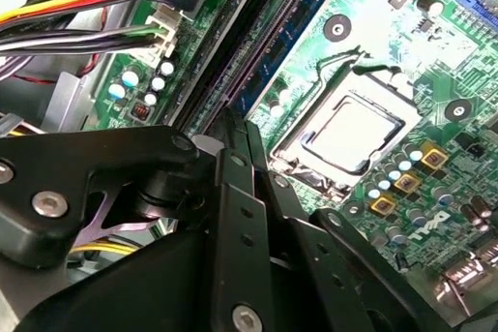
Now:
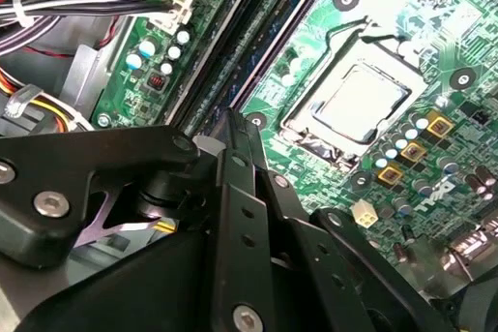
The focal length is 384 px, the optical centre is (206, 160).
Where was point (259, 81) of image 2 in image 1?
[248, 111]
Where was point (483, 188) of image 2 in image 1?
[479, 220]
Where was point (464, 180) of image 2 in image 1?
[459, 210]
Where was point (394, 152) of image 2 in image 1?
[387, 183]
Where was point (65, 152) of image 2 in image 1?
on the gripper
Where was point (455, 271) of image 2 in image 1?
[450, 301]
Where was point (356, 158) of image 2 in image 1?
[348, 188]
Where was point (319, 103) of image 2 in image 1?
[310, 133]
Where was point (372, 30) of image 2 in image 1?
[364, 61]
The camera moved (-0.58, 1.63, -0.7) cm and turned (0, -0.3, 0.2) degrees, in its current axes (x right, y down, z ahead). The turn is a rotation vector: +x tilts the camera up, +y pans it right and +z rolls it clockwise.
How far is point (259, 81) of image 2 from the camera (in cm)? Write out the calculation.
Match in image 1: (248, 111)
Lens distortion: small
Corrected for the turn = (248, 111) rotated by (0, 0.3, -0.2) degrees = (250, 111)
Parallax in y = 111 − 81 = 30 px
Pixels from centre = 111 − 160 = -49 px
Depth = (focal length × move down − pixels from centre × move ahead) / parallax = (384 × 1.63 − (-49) × (-0.7)) / 30 = (625.92 − 34.3) / 30 = 591.62 / 30 = 19.7 cm
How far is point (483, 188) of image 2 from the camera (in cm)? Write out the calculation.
Match in image 1: (479, 220)
Lens distortion: small
Corrected for the turn = (479, 220) rotated by (0, 0.3, -0.2) degrees = (482, 219)
Parallax in y = 219 − 188 = 31 px
Pixels from centre = 219 − 160 = 59 px
Depth = (focal length × move down − pixels from centre × move ahead) / parallax = (384 × 1.63 − 59 × (-0.7)) / 31 = (625.92 − (-41.3)) / 31 = 667.22 / 31 = 21.5 cm
